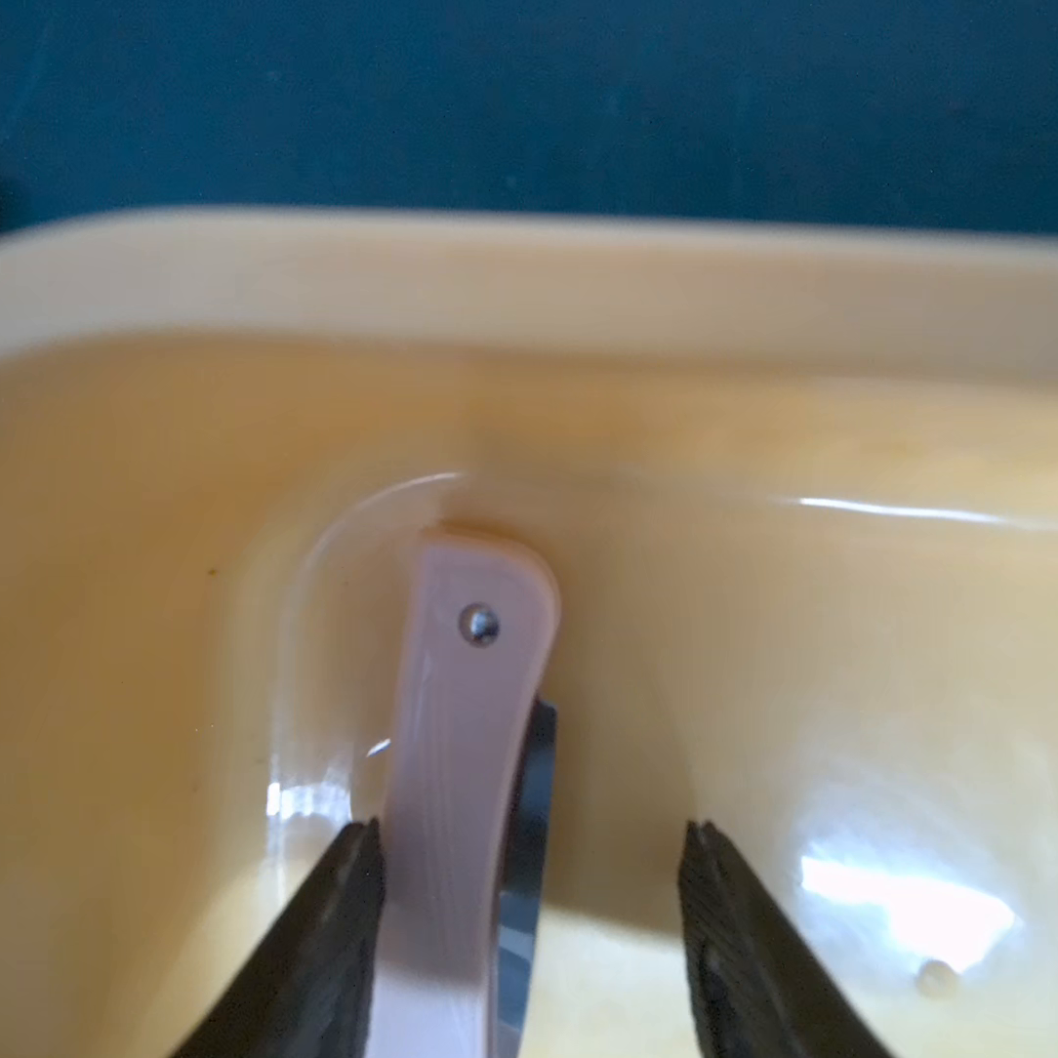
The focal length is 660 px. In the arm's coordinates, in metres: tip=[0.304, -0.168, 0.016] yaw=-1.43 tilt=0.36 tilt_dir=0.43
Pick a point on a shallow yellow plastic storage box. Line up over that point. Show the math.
Shallow yellow plastic storage box: pixel (1006, 537)
Spot straight below the gripper: (540, 870)
Gap right in the image ~ 0.060 m
Gap up in the image ~ 0.047 m
Image right, in the arm's axes = (cos(yaw), sin(yaw)) = (cos(-1.43), sin(-1.43)) = (0.140, -0.990)
Image up, in the arm's axes = (-sin(yaw), cos(yaw)) = (0.990, 0.140)
Move = gap right * image right + gap up * image up = 0.060 * (0.140, -0.990) + 0.047 * (0.990, 0.140) = (0.055, -0.053) m
Goal = tip + move = (0.304, -0.168) + (0.055, -0.053) = (0.359, -0.221) m
Length of the move = sqrt(0.055**2 + (-0.053)**2) = 0.076 m
Lined up before the move (within 0.02 m)? 0.076 >= 0.02, so no
